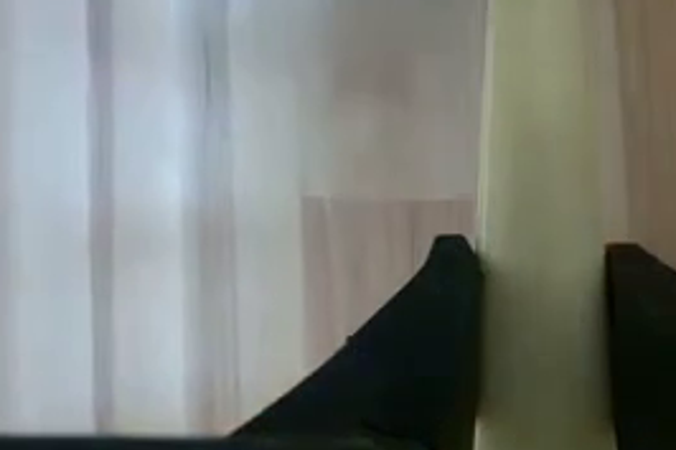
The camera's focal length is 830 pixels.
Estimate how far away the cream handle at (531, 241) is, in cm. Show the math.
Physical size: about 1.5 cm
Edges: (479, 241), (601, 241)
Apparent size = 601 - 479 = 122 px
Distance = focal length * physical size / apparent size = 830 * 1.5 / 122 = 10.2 cm
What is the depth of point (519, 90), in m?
0.109
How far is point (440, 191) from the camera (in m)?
0.147
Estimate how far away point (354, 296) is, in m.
0.161
